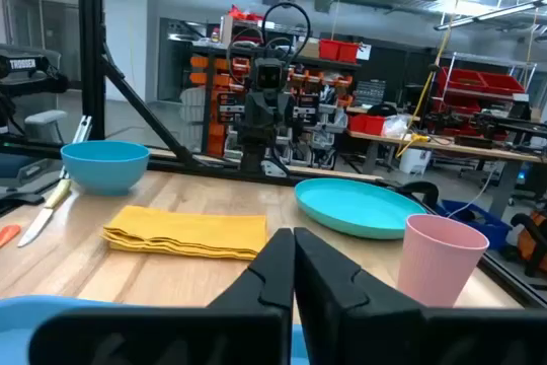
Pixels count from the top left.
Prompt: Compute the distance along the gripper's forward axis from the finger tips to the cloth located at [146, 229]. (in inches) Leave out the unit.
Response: 12.4

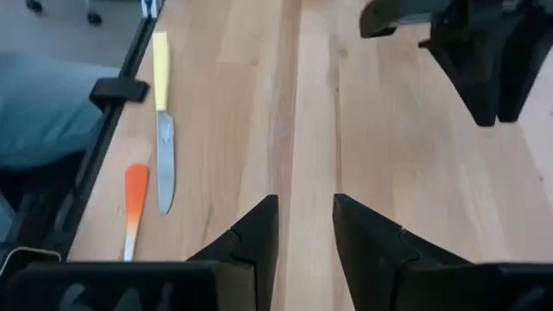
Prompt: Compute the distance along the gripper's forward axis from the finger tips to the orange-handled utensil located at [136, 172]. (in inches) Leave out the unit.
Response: 5.7

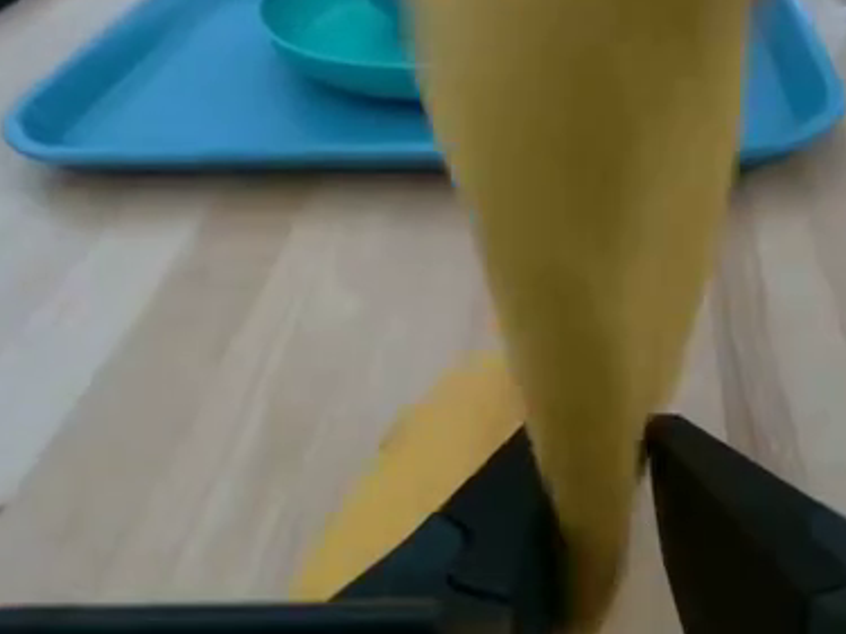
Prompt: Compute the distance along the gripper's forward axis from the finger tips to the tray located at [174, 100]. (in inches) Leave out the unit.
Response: 14.6

